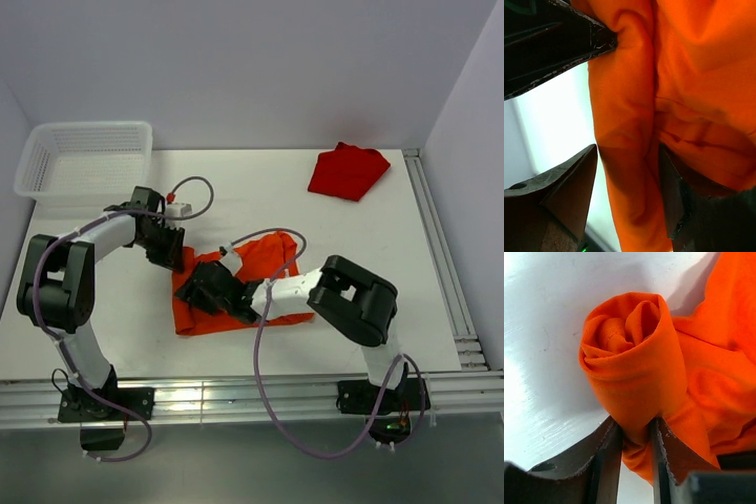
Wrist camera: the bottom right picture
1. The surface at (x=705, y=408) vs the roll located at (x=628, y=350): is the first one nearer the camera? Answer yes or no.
no
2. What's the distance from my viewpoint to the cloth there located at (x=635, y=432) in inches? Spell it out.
five inches
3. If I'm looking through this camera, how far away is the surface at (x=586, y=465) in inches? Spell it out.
three inches
